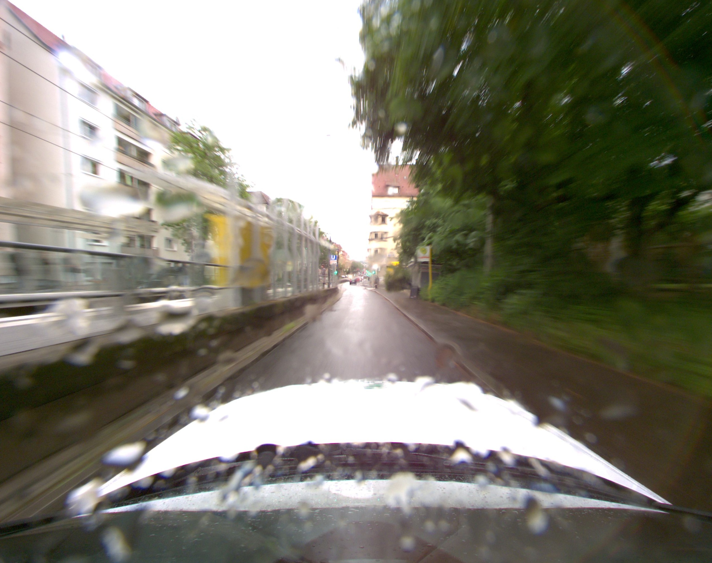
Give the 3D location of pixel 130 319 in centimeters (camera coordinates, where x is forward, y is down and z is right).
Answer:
(356, 52, -309)

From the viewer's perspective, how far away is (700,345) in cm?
365

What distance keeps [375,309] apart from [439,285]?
3.89 metres

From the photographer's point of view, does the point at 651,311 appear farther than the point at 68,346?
Yes

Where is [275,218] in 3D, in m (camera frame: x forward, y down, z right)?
(7.88, -1.80, -2.53)

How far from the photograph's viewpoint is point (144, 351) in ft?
9.91

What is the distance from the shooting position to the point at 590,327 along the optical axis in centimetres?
521

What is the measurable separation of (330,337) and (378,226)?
4551 centimetres

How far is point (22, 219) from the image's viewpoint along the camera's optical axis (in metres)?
10.3

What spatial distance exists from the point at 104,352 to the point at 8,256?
1233 centimetres

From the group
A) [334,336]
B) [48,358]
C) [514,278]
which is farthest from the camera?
[514,278]

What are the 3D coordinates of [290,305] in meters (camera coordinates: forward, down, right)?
(8.98, 0.83, -2.37)

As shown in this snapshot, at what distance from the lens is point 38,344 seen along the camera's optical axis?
7.64 ft

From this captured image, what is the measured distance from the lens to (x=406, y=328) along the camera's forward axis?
319 inches

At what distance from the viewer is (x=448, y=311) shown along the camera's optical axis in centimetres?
1194

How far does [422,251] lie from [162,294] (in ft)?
50.5

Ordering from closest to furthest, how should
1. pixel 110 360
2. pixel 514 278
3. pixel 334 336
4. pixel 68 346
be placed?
pixel 68 346, pixel 110 360, pixel 334 336, pixel 514 278

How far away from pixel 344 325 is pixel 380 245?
43.1 meters

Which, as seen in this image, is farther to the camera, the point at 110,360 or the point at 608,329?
the point at 608,329

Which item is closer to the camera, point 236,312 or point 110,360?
point 110,360

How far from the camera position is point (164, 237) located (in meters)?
29.3

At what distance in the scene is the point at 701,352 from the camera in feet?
11.5

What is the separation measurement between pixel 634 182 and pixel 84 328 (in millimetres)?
7969
